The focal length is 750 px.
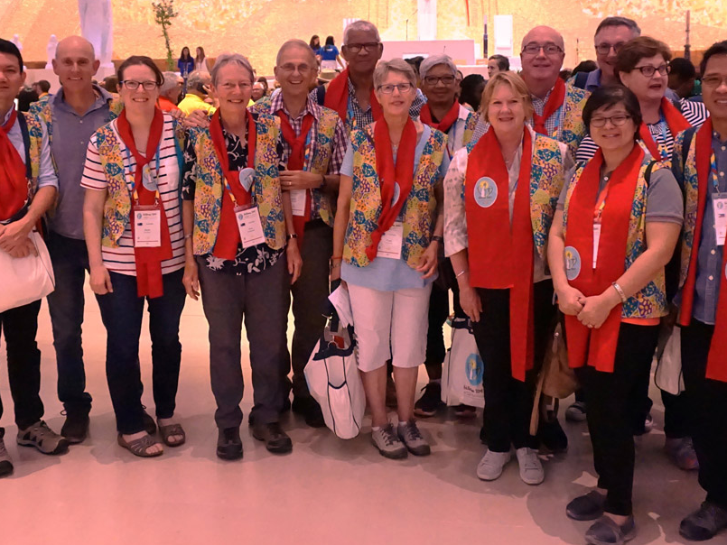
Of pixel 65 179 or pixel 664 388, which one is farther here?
pixel 65 179

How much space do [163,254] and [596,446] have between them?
205cm

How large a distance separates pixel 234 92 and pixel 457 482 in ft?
6.59

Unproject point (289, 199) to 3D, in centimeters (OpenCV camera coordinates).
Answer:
(-35, -35, 359)

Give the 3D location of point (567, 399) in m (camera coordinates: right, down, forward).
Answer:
(1.18, 0.73, 4.30)

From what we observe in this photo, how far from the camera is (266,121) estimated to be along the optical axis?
3.51 meters

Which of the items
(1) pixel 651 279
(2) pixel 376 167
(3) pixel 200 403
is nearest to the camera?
(1) pixel 651 279

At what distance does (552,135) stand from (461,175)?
19.8 inches

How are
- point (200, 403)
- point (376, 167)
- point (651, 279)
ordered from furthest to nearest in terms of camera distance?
point (200, 403) → point (376, 167) → point (651, 279)

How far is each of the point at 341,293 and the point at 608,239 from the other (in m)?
1.31

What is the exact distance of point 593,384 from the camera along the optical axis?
281 cm

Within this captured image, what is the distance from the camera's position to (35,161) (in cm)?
347

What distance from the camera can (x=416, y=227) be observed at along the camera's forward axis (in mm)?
3386

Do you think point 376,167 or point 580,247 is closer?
point 580,247

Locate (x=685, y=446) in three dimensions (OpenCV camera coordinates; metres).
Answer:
(1.49, 0.80, 3.44)

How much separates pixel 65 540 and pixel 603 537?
208 cm

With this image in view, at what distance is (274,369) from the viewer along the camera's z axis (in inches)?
147

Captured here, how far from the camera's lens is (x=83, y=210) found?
139 inches

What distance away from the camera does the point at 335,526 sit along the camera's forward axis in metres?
3.03

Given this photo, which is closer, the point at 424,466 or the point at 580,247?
the point at 580,247

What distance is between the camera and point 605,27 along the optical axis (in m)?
3.66

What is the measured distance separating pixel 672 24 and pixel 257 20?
11.4m

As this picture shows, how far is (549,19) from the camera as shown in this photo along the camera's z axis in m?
20.6
